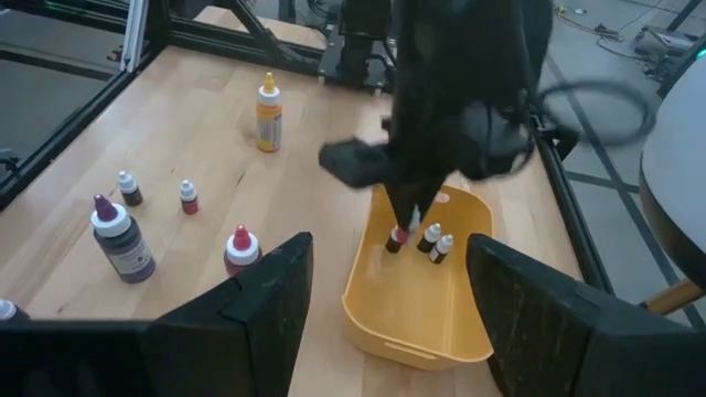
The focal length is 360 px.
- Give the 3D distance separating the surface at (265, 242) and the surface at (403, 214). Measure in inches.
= 7.0
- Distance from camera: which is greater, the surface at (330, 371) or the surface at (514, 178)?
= surface at (514, 178)
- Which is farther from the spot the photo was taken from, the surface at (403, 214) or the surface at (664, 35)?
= surface at (664, 35)
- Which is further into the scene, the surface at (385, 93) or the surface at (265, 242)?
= surface at (385, 93)
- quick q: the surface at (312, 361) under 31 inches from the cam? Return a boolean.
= true
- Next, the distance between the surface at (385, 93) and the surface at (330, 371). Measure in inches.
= 20.1
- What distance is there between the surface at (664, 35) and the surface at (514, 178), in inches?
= 164.4
